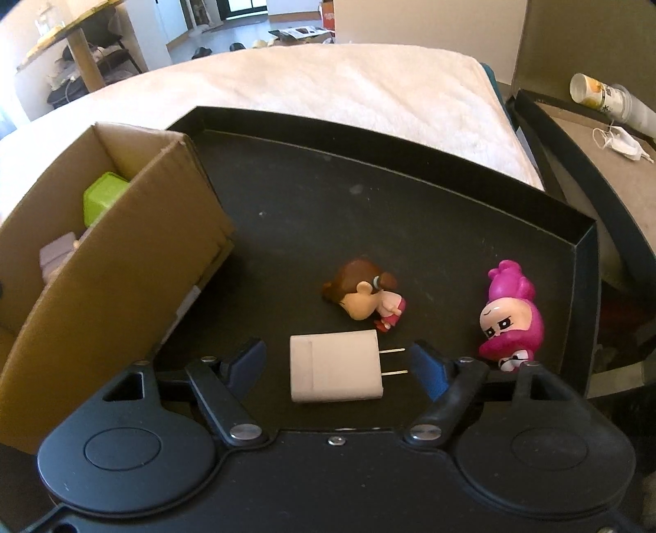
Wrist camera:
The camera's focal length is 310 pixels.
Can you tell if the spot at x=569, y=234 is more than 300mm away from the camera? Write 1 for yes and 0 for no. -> 0
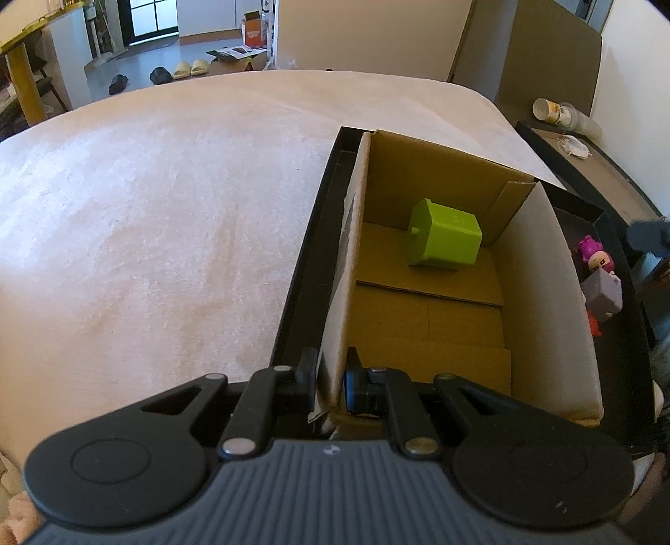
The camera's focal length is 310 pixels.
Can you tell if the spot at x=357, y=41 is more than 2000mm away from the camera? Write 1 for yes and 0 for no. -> 0
